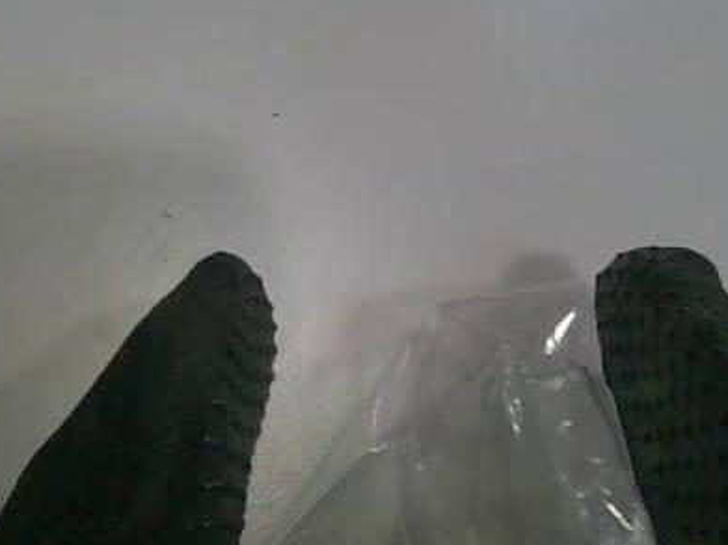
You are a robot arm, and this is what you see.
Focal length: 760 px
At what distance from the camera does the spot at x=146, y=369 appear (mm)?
The depth is 73 mm.

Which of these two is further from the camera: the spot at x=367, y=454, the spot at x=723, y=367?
Looks like the spot at x=367, y=454.

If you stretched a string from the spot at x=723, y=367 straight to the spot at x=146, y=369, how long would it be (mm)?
54 mm

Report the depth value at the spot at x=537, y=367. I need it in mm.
Roughly 110 mm.

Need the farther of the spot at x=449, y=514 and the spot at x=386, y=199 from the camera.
Looks like the spot at x=386, y=199.

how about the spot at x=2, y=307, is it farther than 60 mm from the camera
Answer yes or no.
Yes.

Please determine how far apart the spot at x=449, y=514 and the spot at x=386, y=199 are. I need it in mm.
Just about 50 mm.

